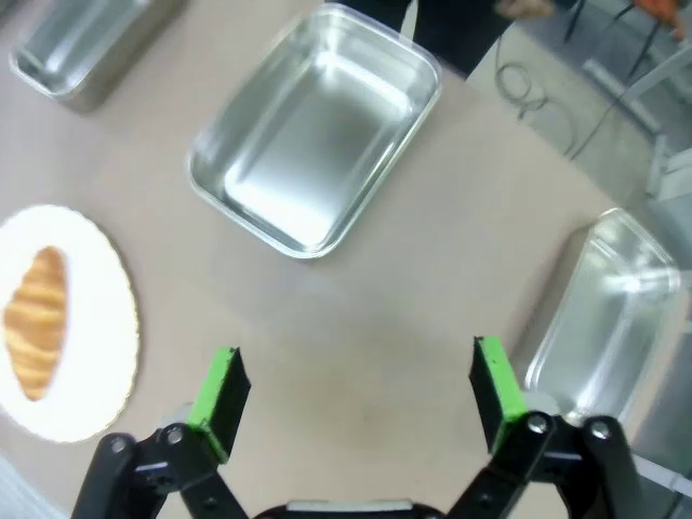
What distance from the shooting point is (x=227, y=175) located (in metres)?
0.299

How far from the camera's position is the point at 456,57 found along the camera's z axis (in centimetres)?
66.8

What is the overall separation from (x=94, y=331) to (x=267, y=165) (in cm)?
20.2

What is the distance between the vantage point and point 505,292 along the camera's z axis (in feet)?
1.038

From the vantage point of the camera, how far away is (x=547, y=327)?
279mm

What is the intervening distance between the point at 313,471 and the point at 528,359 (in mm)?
197

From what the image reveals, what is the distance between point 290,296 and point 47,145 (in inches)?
11.52

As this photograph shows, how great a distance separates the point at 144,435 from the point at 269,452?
11.3cm

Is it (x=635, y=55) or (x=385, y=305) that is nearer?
(x=385, y=305)

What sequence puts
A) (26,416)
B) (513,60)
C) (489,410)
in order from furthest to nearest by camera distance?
(513,60) > (26,416) > (489,410)

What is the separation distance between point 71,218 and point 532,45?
5.421 ft

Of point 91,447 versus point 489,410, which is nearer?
point 489,410

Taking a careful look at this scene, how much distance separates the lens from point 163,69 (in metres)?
0.305

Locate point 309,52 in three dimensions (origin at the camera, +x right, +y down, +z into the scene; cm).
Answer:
(-3.1, -17.8, 29.1)

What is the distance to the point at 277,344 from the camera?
0.980ft

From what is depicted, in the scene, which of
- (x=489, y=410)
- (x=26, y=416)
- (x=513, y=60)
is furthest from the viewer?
(x=513, y=60)

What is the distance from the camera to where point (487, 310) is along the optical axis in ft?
1.030

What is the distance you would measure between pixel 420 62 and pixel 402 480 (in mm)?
340

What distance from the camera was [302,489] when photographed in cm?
29.0

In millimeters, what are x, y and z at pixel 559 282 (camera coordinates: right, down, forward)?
(179, 13, 296)

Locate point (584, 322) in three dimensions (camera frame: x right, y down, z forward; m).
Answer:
(0.222, 0.052, 0.316)

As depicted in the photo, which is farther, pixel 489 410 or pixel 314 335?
pixel 314 335

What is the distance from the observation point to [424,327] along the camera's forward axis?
0.309 metres
